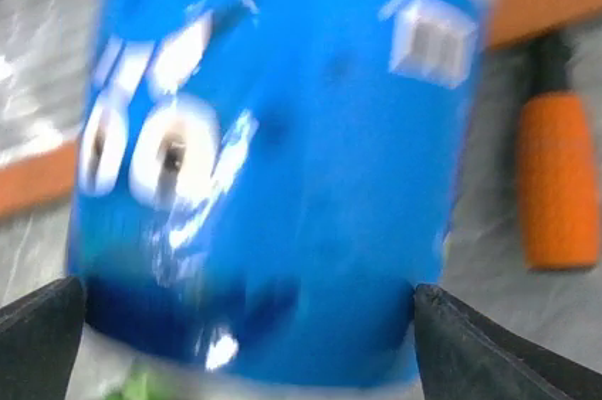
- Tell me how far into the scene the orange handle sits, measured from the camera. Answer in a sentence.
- The depth of the orange handle is 218 mm.
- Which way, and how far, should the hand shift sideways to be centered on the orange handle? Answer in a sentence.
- Measured sideways from the fingers, the position of the orange handle is 109 mm to the right.
